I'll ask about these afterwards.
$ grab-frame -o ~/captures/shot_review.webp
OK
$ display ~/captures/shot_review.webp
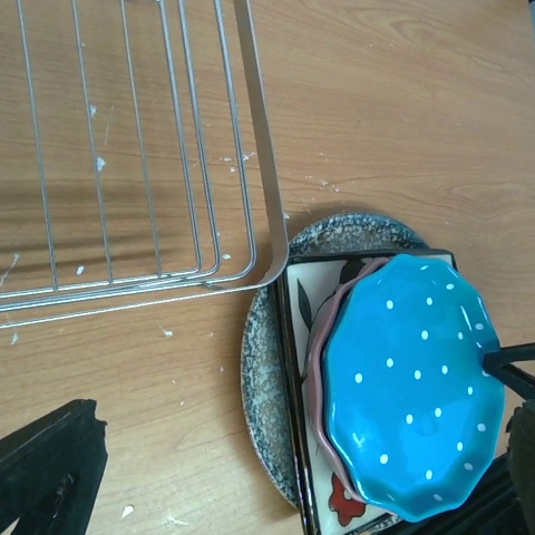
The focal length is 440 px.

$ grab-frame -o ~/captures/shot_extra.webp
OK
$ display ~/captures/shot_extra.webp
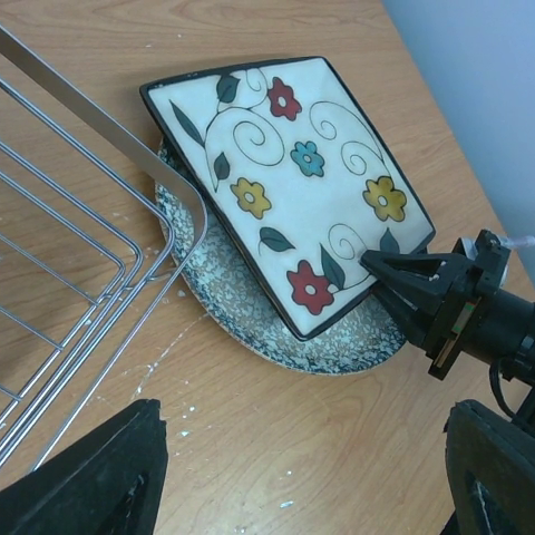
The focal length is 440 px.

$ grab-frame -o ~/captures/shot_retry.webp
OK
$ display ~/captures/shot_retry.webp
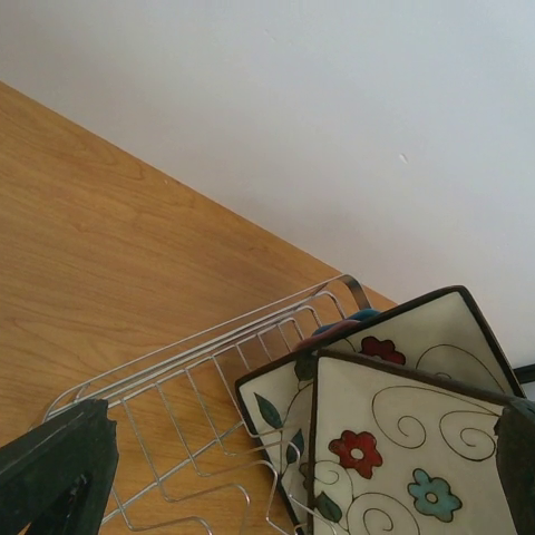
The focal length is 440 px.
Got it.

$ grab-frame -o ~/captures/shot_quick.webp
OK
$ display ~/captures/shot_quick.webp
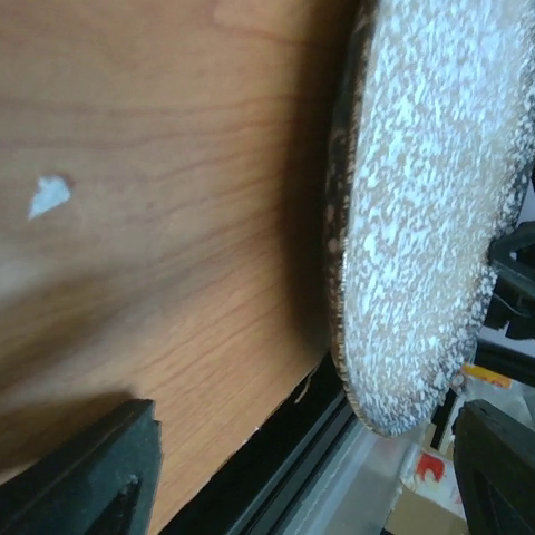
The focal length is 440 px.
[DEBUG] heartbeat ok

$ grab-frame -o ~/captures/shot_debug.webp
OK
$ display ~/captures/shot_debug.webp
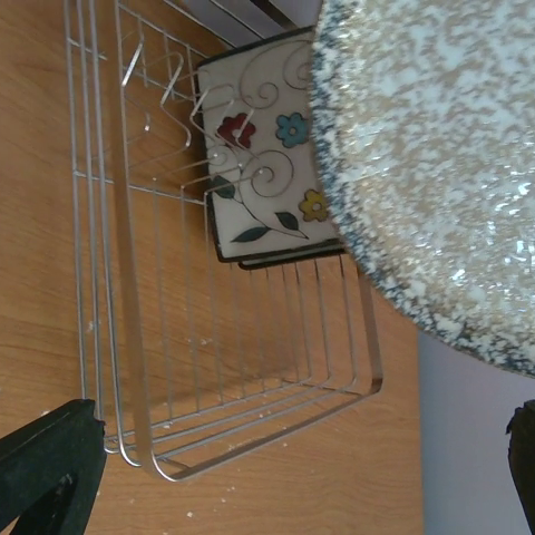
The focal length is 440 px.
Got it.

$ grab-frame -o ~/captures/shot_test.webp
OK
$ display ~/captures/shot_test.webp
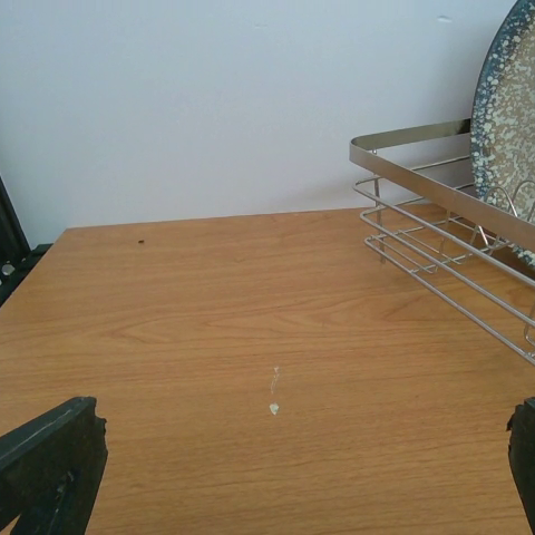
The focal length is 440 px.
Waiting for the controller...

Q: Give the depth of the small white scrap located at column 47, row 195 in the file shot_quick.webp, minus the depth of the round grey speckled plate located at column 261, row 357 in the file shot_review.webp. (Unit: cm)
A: -26.3
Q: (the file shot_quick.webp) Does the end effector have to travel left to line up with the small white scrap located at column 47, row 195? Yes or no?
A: Yes
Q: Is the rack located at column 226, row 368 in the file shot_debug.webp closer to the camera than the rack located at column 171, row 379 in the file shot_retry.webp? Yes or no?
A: No
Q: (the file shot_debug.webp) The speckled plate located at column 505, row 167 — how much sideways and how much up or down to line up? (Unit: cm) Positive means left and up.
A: -9.7, +2.8
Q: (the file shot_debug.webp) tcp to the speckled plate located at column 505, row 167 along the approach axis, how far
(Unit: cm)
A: 14.1
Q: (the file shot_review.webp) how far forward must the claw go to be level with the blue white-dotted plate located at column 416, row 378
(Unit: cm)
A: 20.7
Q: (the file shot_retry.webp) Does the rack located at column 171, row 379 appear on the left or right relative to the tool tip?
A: left
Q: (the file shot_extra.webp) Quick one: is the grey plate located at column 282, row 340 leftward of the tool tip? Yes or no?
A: Yes
